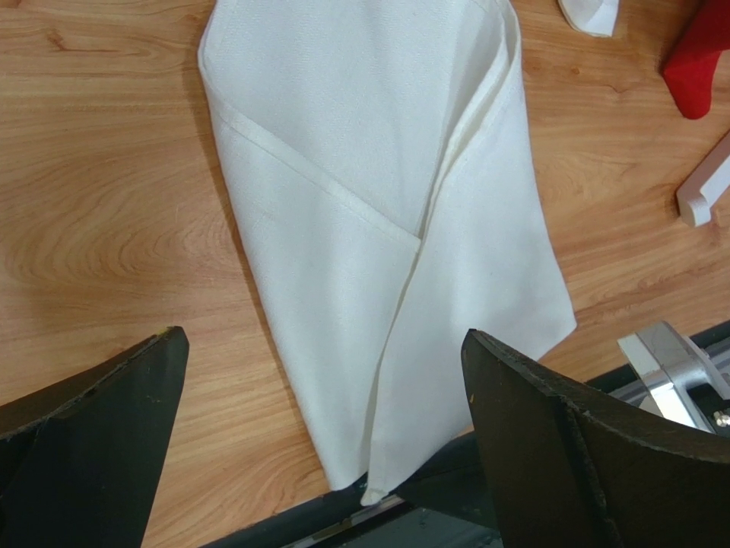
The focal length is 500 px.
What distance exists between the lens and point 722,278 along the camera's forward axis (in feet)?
1.921

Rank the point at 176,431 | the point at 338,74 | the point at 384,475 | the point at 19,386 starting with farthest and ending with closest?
the point at 384,475 > the point at 338,74 > the point at 176,431 > the point at 19,386

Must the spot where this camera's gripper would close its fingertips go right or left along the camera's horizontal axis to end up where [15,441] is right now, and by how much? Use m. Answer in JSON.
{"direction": "left", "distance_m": 0.036}

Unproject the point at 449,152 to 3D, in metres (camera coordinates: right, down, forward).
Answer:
(0.054, -0.079, 0.327)

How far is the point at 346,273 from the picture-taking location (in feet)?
0.959

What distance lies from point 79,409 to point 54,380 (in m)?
0.159

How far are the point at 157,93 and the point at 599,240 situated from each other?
1.216 ft

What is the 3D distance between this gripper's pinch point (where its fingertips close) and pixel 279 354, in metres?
0.134

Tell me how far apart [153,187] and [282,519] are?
21.9 cm

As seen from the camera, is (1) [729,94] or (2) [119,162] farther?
(1) [729,94]

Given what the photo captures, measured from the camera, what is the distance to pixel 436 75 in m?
0.312

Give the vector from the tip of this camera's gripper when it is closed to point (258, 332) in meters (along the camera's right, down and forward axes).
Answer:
(-0.046, 0.011, 0.117)

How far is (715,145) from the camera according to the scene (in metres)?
0.532

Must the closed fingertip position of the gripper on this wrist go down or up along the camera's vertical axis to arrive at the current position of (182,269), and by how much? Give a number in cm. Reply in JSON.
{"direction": "up", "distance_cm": 2.3}

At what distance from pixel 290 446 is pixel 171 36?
226mm

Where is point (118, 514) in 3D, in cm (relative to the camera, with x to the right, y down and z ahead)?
(-5.1, 5.0, 9.8)

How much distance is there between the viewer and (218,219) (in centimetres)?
24.5

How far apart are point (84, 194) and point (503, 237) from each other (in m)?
0.266

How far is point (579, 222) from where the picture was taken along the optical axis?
1.369 feet

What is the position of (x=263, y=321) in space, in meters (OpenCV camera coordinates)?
(-0.056, 0.026, 0.267)

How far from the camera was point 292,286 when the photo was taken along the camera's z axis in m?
0.273

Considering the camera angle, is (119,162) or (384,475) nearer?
(119,162)

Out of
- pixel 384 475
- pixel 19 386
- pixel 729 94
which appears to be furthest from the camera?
pixel 729 94

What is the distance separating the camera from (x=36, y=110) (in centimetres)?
19.4

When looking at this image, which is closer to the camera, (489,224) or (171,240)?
(171,240)

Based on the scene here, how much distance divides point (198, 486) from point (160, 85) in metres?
0.205

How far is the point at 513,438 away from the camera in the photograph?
0.366 feet
